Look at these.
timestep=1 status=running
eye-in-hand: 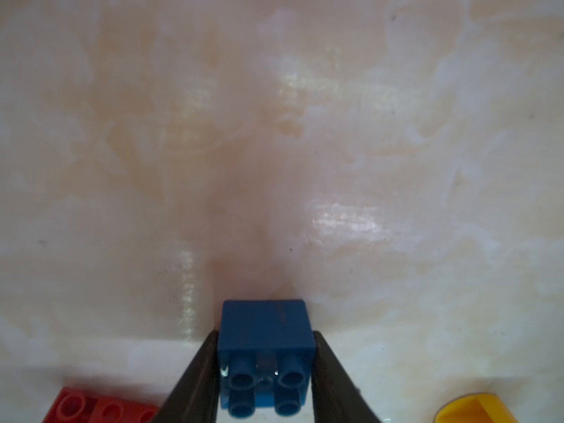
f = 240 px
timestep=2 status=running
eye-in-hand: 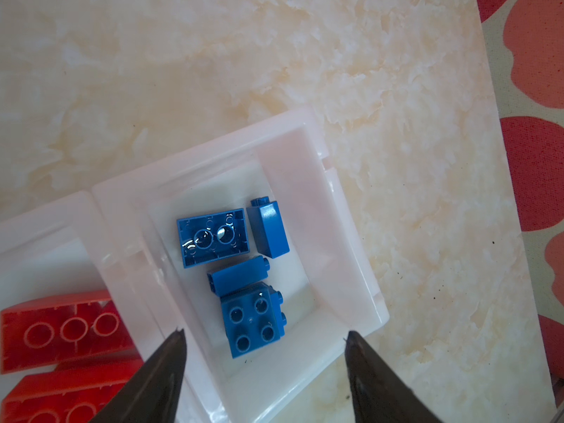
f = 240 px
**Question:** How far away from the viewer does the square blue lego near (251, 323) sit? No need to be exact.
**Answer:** About 15 cm.

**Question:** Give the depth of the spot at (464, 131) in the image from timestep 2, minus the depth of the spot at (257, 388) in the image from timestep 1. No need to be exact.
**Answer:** 25 cm.

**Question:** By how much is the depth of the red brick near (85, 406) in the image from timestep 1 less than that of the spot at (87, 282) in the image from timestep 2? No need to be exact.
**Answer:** 5 cm.

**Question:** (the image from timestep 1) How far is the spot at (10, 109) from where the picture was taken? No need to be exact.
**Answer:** About 6 cm.

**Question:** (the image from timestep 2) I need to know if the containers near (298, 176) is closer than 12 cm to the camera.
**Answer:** No.

